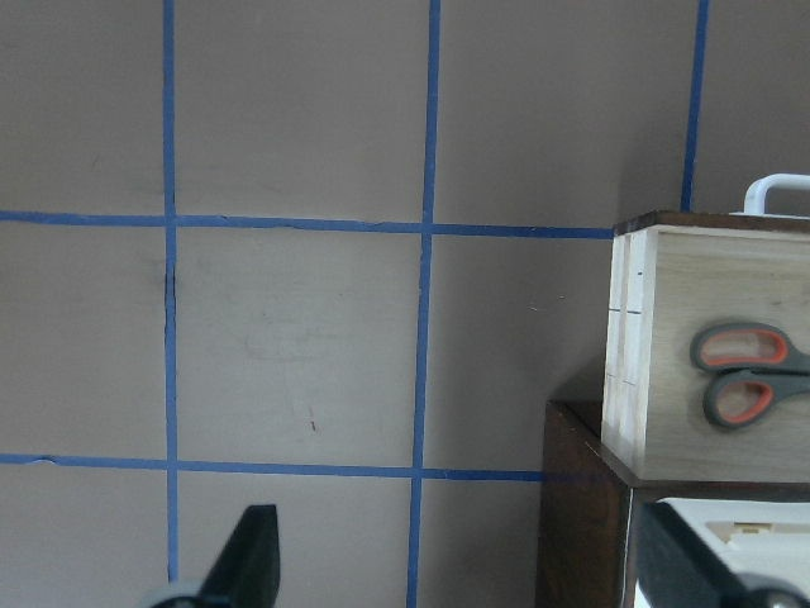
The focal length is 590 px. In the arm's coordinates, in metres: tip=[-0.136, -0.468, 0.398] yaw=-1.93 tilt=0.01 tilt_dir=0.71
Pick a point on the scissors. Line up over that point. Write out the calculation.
Scissors: at (761, 370)
Spot straight below the gripper: (424, 323)
Gap right in the image ~ 0.248 m
Gap up in the image ~ -0.020 m
Image right, in the arm's axes = (cos(yaw), sin(yaw)) = (cos(-1.93), sin(-1.93)) = (-0.352, -0.936)
Image up, in the arm's axes = (-sin(yaw), cos(yaw)) = (0.936, -0.352)
Move = gap right * image right + gap up * image up = 0.248 * (-0.352, -0.936) + (-0.020) * (0.936, -0.352) = (-0.106, -0.225) m
New position = tip + move = (-0.136, -0.468) + (-0.106, -0.225) = (-0.242, -0.693) m
Distance to move = sqrt((-0.106)**2 + (-0.225)**2) = 0.249 m
Lined up before the move (within 0.02 m)? 0.249 >= 0.02, so no
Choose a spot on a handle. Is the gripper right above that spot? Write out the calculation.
Handle: at (780, 180)
Spot straight below the gripper: (424, 323)
Gap right in the image ~ 0.242 m
Gap up in the image ~ 0.117 m
Image right, in the arm's axes = (cos(yaw), sin(yaw)) = (cos(-1.93), sin(-1.93)) = (-0.352, -0.936)
Image up, in the arm's axes = (-sin(yaw), cos(yaw)) = (0.936, -0.352)
Move = gap right * image right + gap up * image up = 0.242 * (-0.352, -0.936) + 0.117 * (0.936, -0.352) = (0.024, -0.268) m
New position = tip + move = (-0.136, -0.468) + (0.024, -0.268) = (-0.112, -0.736) m
Distance to move = sqrt(0.024**2 + (-0.268)**2) = 0.269 m
Lined up (within 0.02 m)? 0.269 >= 0.02, so no
